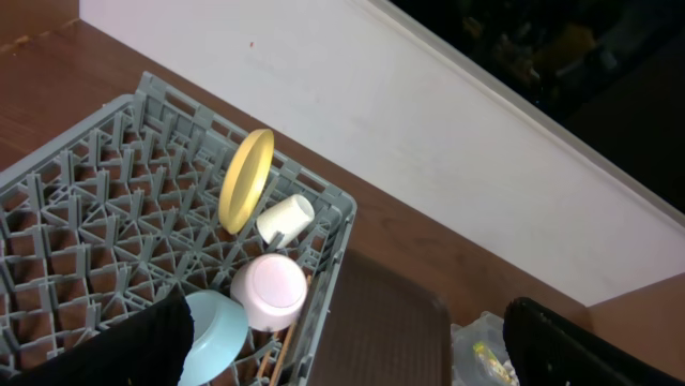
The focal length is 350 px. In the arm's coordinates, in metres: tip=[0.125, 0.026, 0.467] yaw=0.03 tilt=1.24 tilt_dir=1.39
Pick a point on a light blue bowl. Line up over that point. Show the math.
Light blue bowl: pixel (219, 317)
Going straight down, the gripper lands: below the image
Offset right in the image ≈ 0.034 m
Offset up in the image ≈ 0.130 m
Image right, in the arm's axes = (cos(yaw), sin(yaw)) = (cos(0.03), sin(0.03)) = (1.000, 0.030)
Image up, in the arm's axes = (-sin(yaw), cos(yaw)) = (-0.030, 1.000)
Move = offset right × image right + offset up × image up = 0.034 × (1.000, 0.030) + 0.130 × (-0.030, 1.000) = (0.030, 0.131) m
Target = tip + move = (0.125, 0.026) + (0.030, 0.131) = (0.155, 0.157) m
Distance to move = √(0.030² + 0.131²) = 0.134 m
Lined up before moving (within 0.02 m)? 0.134 ≥ 0.02, so no
